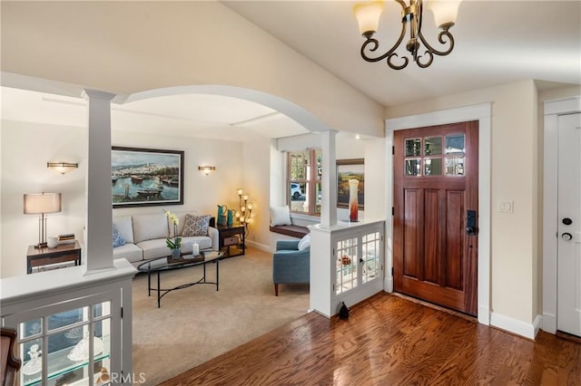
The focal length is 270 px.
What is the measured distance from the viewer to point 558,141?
2590mm

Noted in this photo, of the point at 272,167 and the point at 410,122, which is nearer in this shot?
the point at 410,122

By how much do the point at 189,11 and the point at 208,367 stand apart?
2.66 m

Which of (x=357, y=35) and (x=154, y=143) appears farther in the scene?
(x=154, y=143)

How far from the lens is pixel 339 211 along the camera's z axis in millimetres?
4887

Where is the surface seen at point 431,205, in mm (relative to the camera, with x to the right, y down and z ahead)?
(1622, 141, 3158)

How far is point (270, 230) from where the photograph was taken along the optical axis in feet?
18.9

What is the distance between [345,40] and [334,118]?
787 mm

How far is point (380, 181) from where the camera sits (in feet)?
11.9

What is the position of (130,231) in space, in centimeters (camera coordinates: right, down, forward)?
(-271, 65, 466)

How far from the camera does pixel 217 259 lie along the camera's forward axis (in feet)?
12.7

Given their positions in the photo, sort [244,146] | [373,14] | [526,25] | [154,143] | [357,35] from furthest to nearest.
[244,146] → [154,143] → [357,35] → [526,25] → [373,14]

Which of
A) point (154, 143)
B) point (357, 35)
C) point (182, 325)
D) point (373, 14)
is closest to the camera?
point (373, 14)

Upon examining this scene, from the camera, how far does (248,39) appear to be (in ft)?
7.34

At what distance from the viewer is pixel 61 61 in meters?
1.45

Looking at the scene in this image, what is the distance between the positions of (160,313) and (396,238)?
9.74ft

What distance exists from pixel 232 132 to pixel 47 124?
116 inches

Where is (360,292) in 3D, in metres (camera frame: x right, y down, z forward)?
(0.85, 1.20, 3.33)

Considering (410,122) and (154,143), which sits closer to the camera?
(410,122)

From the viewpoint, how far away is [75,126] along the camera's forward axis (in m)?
4.31

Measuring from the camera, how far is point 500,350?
7.79ft

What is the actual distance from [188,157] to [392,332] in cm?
476

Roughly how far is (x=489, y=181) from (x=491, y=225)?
435 mm
